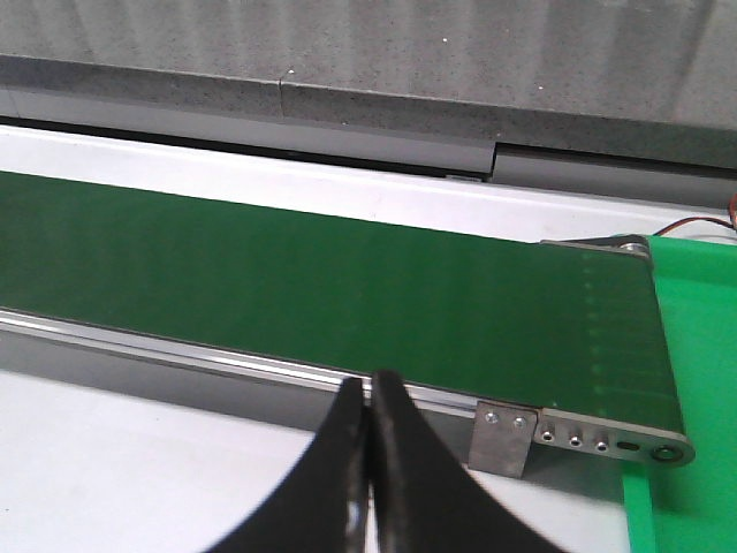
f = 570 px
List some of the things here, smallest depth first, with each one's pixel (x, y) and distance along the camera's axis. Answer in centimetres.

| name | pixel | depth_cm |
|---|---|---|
| green mat | [689, 508] | 34.0 |
| green conveyor belt | [575, 330] | 36.1 |

